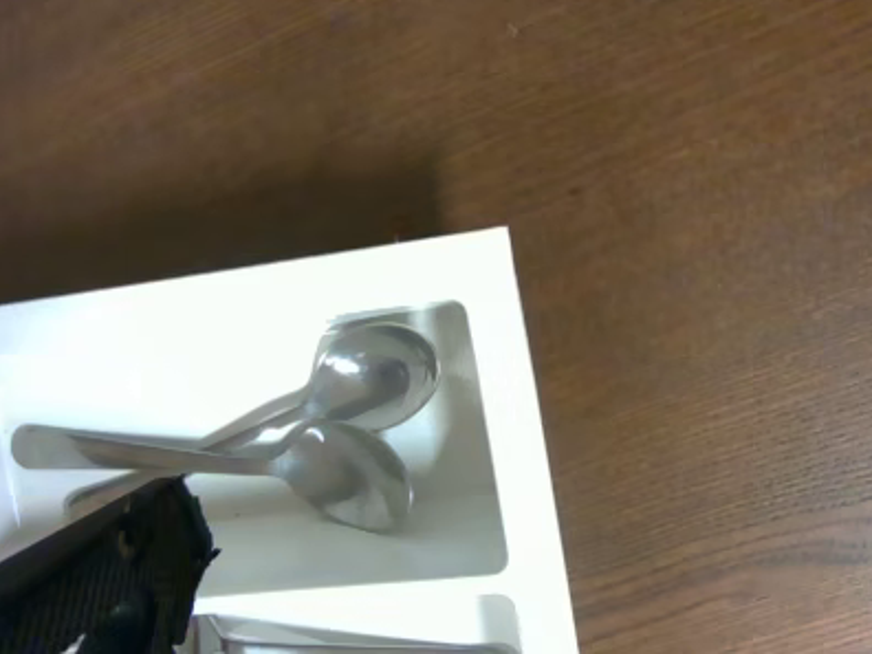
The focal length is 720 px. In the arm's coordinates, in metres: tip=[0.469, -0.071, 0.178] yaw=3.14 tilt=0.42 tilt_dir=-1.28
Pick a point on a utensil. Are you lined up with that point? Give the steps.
Utensil: pixel (373, 382)
Where the gripper would land: (599, 333)
Offset right in the image ≈ -0.085 m
Offset up in the image ≈ -0.018 m
Image right, in the arm's axes = (cos(yaw), sin(yaw)) = (cos(3.14), sin(3.14)) = (-1.000, 0.002)
Image up, in the arm's axes = (-sin(yaw), cos(yaw)) = (-0.002, -1.000)
Move = offset right × image right + offset up × image up = -0.085 × (-1.000, 0.002) + (-0.018) × (-0.002, -1.000) = (0.085, 0.018) m
Goal = tip + move = (0.469, -0.071) + (0.085, 0.018) = (0.554, -0.053) m
Length of the move = √(0.085² + 0.018²) = 0.087 m
Lined up (within 0.02 m)? 0.087 ≥ 0.02, so no
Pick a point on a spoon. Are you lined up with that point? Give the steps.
Spoon: pixel (338, 465)
Where the gripper would land: (599, 333)
Offset right in the image ≈ -0.100 m
Offset up in the image ≈ -0.051 m
Image right, in the arm's axes = (cos(yaw), sin(yaw)) = (cos(3.14), sin(3.14)) = (-1.000, 0.002)
Image up, in the arm's axes = (-sin(yaw), cos(yaw)) = (-0.002, -1.000)
Move = offset right × image right + offset up × image up = -0.100 × (-1.000, 0.002) + (-0.051) × (-0.002, -1.000) = (0.100, 0.051) m
Goal = tip + move = (0.469, -0.071) + (0.100, 0.051) = (0.569, -0.020) m
Length of the move = √(0.100² + 0.051²) = 0.112 m
Lined up (within 0.02 m)? 0.112 ≥ 0.02, so no
